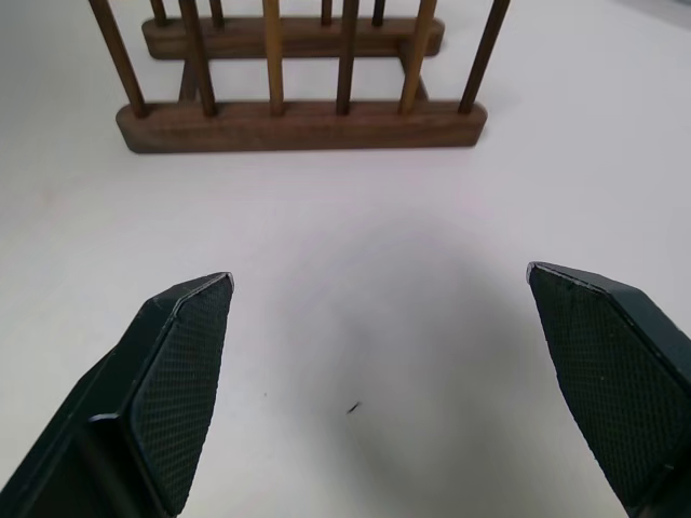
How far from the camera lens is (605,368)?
0.07 metres

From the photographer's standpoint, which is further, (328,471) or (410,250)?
(410,250)

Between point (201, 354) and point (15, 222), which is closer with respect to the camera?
point (201, 354)

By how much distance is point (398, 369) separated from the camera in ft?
0.53

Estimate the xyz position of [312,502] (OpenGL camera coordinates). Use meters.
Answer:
(-0.009, -0.078, -0.134)

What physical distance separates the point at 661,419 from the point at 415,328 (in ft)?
0.36

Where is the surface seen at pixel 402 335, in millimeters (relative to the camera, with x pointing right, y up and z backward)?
(25, -30, -169)

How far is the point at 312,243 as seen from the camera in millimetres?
194

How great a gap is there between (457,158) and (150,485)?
0.703ft

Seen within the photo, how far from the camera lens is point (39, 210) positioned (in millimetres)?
199

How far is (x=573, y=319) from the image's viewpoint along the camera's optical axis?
84 mm

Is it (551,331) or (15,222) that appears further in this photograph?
(15,222)

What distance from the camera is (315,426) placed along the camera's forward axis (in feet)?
0.49

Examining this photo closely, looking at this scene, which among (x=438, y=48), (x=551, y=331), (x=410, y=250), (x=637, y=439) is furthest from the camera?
(x=438, y=48)

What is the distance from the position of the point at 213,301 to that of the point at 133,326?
0.83 inches

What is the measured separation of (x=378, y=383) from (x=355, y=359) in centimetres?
1.2

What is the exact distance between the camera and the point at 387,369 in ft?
0.53

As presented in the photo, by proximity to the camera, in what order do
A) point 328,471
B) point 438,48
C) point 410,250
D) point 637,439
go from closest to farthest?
point 637,439
point 328,471
point 410,250
point 438,48

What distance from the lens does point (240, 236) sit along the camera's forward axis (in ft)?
0.64

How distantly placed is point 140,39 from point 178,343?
0.964 feet

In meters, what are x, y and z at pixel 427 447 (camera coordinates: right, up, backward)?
(0.030, -0.065, -0.145)

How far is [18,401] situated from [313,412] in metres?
0.10

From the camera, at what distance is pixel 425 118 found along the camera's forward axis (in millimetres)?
229
